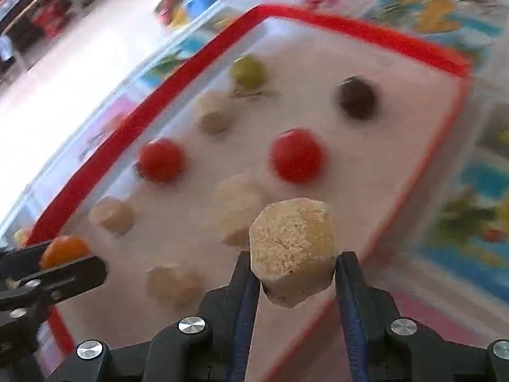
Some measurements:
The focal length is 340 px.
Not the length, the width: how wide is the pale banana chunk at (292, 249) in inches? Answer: 1.1 inches.
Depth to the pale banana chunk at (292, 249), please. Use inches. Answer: 4.2 inches.
